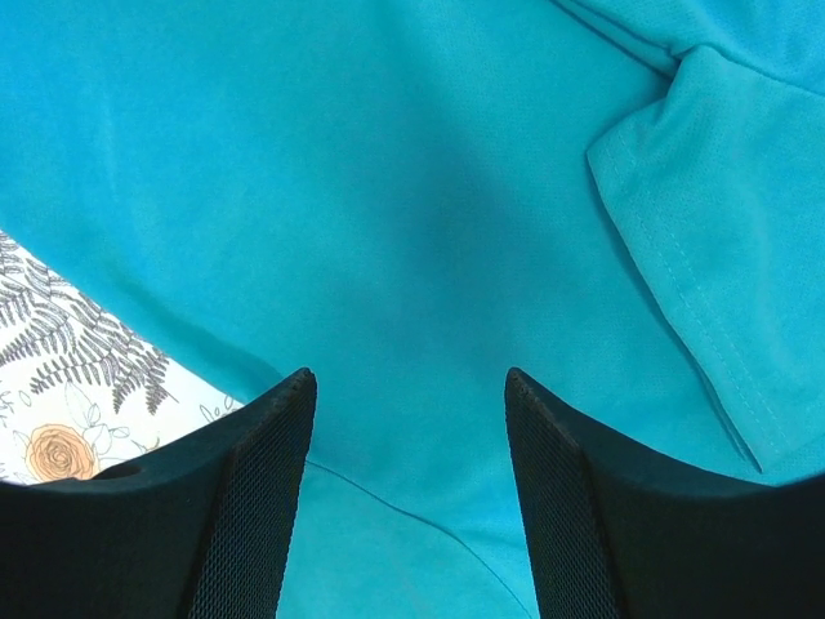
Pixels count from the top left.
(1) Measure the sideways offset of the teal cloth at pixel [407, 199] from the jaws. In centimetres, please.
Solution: Left by 0.1 cm
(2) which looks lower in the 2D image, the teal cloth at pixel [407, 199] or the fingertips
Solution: The fingertips
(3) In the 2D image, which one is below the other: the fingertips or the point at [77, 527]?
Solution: The point at [77, 527]
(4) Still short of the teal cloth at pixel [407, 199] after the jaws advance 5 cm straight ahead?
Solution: Yes
